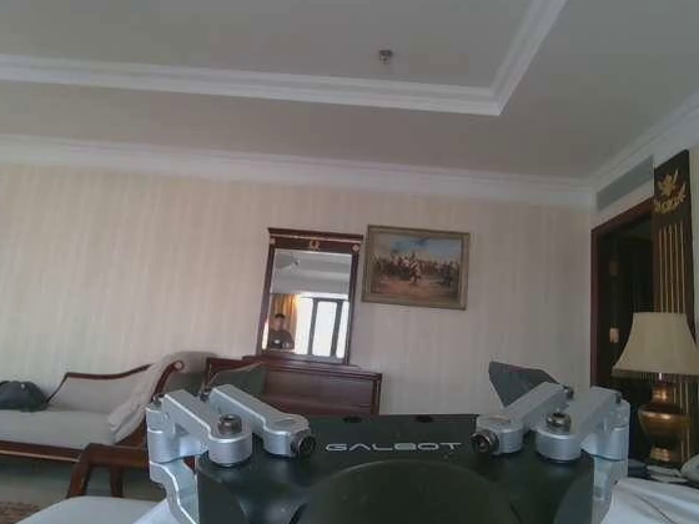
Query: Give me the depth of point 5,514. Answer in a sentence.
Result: Judging by eye, point 5,514 is 252 cm from the camera.
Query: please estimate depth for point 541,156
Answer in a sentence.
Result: Point 541,156 appears at a camera distance of 348 cm.
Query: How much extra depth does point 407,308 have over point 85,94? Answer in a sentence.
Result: Depth-wise, point 407,308 exceeds point 85,94 by 57 cm.
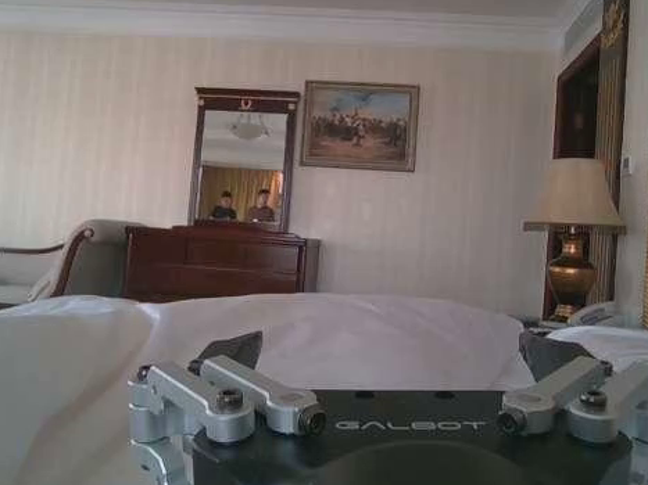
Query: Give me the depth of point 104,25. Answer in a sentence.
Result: Judging by eye, point 104,25 is 401 cm from the camera.
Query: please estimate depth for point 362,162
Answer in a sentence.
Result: Point 362,162 appears at a camera distance of 373 cm.
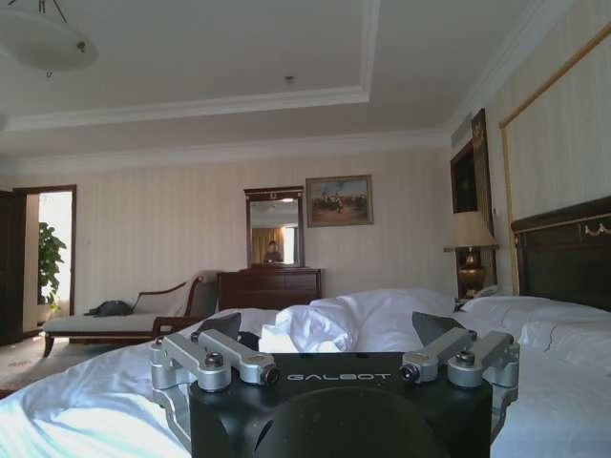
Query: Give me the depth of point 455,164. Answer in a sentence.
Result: Judging by eye, point 455,164 is 421 cm from the camera.
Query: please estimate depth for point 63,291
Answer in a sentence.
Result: Point 63,291 appears at a camera distance of 534 cm.
